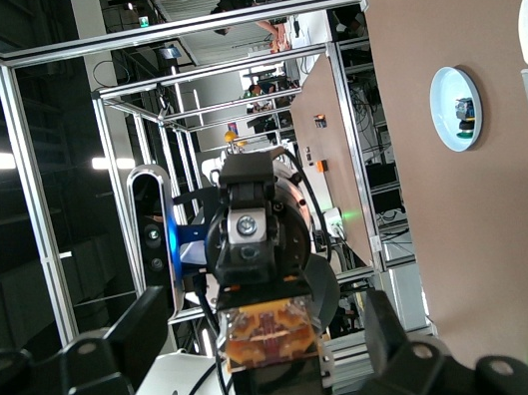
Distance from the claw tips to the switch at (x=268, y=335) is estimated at 1.1 inches.
